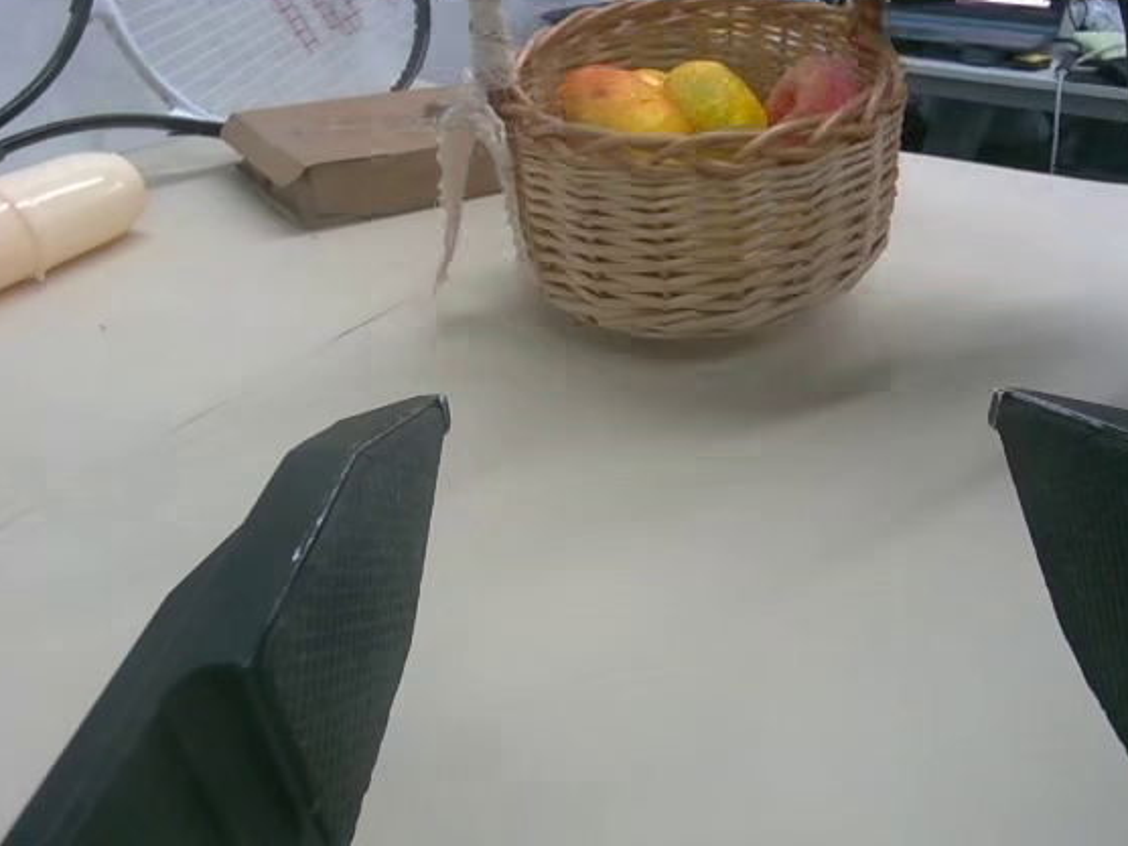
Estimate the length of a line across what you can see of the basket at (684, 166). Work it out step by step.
Actual size ≈ 17.4 cm
Edges: (509, 186), (900, 143)
Apparent size = √((900 - 509)² + (186 - 143)²) = 393 px
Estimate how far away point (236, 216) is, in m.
0.553
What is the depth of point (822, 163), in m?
0.318
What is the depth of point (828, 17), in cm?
40.8
